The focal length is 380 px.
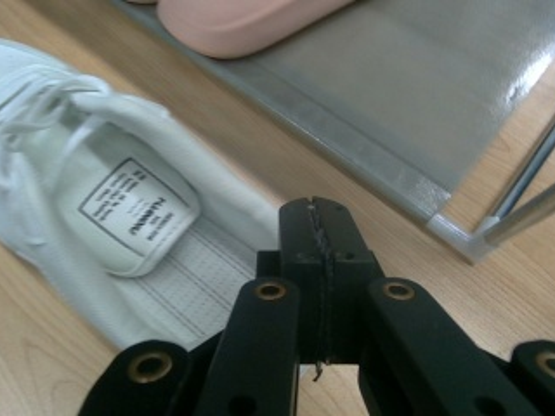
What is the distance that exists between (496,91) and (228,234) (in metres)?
0.21

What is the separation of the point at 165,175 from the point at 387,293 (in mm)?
143

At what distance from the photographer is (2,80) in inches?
8.24

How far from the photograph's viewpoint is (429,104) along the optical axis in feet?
0.85

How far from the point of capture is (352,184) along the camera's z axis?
23.9cm

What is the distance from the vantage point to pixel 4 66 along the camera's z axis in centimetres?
21.4

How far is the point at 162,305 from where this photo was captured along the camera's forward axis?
197 mm

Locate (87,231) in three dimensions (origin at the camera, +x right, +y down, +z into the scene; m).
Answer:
(-0.092, 0.011, 0.182)

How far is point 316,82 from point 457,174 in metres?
0.11

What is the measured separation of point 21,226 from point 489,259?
0.818 ft

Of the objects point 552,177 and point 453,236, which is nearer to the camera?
point 453,236

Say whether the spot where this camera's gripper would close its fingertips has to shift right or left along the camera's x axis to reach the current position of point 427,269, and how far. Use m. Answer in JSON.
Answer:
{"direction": "right", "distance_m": 0.077}

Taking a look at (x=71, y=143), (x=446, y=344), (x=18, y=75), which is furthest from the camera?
(x=18, y=75)

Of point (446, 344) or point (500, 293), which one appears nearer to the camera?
point (446, 344)

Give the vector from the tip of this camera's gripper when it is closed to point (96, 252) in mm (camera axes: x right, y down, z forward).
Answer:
(-97, 15, 70)

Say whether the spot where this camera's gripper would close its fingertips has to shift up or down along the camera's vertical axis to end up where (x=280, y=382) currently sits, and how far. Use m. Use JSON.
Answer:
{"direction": "down", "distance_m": 0.017}

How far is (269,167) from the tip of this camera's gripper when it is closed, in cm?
13.8

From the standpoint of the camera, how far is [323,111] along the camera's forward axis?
259 mm

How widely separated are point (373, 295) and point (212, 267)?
14.5cm

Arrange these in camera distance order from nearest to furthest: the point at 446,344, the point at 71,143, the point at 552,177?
the point at 446,344
the point at 71,143
the point at 552,177

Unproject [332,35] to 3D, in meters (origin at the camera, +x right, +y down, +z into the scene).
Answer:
(0.042, -0.132, 0.286)

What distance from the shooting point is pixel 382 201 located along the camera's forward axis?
23.4cm

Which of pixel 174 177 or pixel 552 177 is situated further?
pixel 552 177

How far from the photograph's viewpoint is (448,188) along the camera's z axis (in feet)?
0.76

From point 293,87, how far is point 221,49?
5.7cm

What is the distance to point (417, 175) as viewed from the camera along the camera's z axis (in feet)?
0.78

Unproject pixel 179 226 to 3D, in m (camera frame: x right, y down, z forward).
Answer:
(-0.048, 0.009, 0.186)
